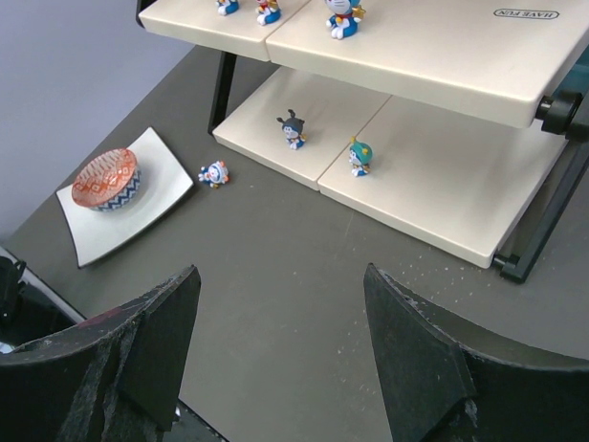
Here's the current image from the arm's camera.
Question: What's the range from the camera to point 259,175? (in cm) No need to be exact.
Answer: 58cm

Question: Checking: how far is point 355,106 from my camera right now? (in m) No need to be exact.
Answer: 0.56m

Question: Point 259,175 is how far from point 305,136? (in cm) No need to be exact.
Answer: 9cm

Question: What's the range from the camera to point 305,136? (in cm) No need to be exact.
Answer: 54cm

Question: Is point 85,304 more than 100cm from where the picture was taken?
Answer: No

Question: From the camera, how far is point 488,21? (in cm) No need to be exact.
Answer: 27cm

